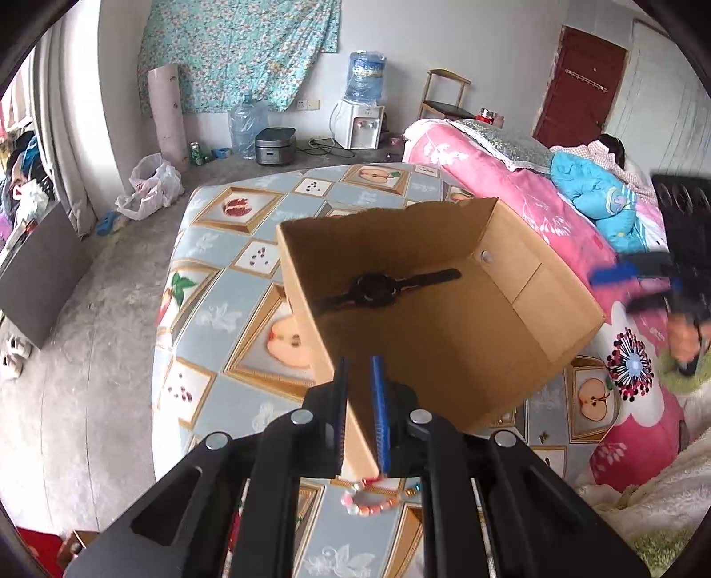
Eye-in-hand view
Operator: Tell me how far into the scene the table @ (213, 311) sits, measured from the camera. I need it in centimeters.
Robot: 31.4 centimeters
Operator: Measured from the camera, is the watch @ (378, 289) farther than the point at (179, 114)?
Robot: no
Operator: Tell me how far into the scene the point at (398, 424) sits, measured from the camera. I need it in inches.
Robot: 2.9 inches
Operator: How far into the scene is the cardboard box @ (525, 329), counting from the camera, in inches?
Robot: 13.6 inches
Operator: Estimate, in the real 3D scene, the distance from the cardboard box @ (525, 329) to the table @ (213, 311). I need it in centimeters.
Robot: 43.0 centimeters
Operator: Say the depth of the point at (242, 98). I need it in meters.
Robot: 1.400 meters
